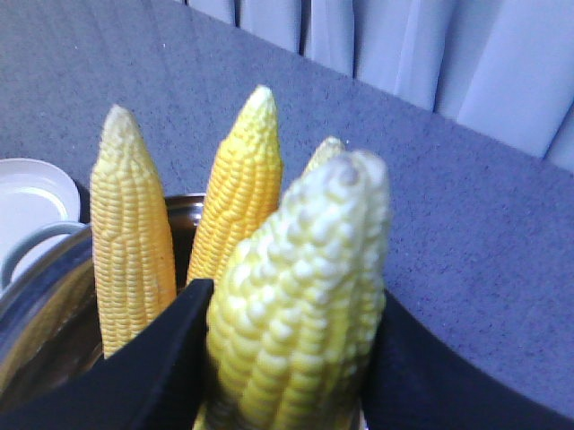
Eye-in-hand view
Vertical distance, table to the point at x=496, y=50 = 0.11 metres
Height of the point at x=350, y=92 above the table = 0.00 metres
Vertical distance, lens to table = 0.38 metres
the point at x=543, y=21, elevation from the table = 0.16 metres
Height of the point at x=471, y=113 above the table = 0.03 metres
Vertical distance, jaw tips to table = 0.26 metres
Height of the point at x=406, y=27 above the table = 0.10 metres
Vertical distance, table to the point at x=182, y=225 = 0.13 metres
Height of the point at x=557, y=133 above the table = 0.04 metres
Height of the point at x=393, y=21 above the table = 0.10 metres
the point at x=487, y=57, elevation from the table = 0.10 metres
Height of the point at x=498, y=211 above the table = 0.00 metres
